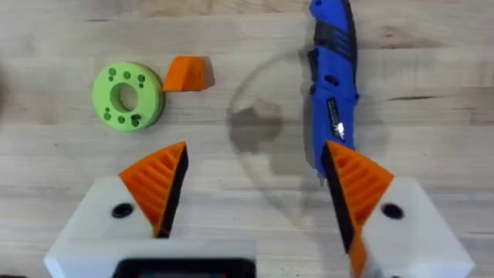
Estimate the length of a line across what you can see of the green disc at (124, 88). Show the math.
Real span: about 8.5 cm
Opposite edges: (117, 63), (137, 129)
Span in the image = sqrt((137 - 117)^2 + (129 - 63)^2) = 69 px
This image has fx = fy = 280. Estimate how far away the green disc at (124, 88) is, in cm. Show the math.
Distance from the camera = focal length * real span / span in the image = 280 * 8.5 / 69 = 34.5 cm
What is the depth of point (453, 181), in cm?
35.4
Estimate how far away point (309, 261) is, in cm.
39.5
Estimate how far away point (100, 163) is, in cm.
40.1
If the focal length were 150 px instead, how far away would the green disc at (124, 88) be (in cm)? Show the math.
Distance from the camera = focal length * real span / span in the image = 150 * 8.5 / 69 = 18.5 cm
